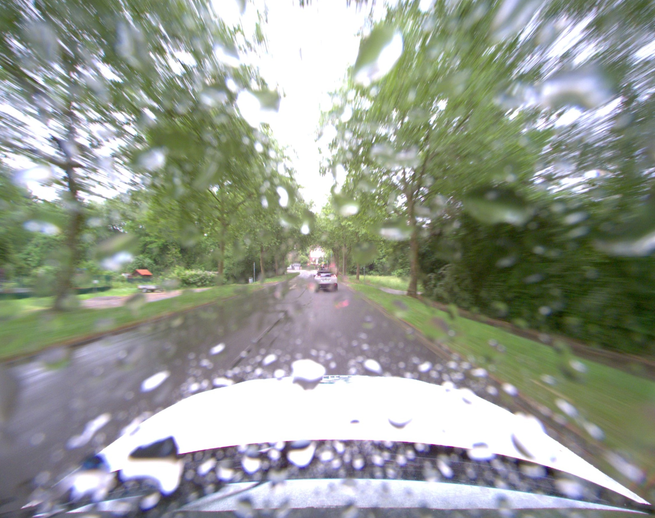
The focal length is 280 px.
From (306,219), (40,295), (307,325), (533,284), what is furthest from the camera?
(306,219)

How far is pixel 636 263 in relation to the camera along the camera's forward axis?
30.4 feet

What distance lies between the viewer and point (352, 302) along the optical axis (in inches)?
527

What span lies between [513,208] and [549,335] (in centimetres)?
666

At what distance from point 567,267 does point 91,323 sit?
16520mm

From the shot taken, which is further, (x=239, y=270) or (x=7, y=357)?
(x=239, y=270)

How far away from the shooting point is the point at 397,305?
1076 centimetres

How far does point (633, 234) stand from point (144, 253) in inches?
2865

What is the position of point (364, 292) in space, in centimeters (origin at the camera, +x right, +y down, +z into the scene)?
(227, 206, 1743)

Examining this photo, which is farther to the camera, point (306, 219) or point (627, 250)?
point (306, 219)

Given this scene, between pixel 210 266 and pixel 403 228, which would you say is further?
pixel 210 266

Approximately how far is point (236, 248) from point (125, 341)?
43.1 metres

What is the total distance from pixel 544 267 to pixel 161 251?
68777 mm

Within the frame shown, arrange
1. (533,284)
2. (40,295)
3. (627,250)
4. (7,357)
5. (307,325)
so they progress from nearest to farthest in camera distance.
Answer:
(7,357), (307,325), (627,250), (533,284), (40,295)

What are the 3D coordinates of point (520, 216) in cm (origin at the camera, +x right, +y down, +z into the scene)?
(919, -199, 1346)

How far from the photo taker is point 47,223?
55930mm

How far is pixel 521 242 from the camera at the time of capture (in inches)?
514

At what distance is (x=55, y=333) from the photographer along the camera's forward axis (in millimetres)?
5913

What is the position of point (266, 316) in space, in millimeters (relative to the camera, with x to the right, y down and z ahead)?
(-1993, 1870, 9007)

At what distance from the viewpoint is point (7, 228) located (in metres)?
33.2

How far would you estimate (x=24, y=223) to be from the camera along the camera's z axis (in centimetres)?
3170

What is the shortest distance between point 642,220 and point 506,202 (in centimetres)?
501

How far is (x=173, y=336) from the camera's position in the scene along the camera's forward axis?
250 inches
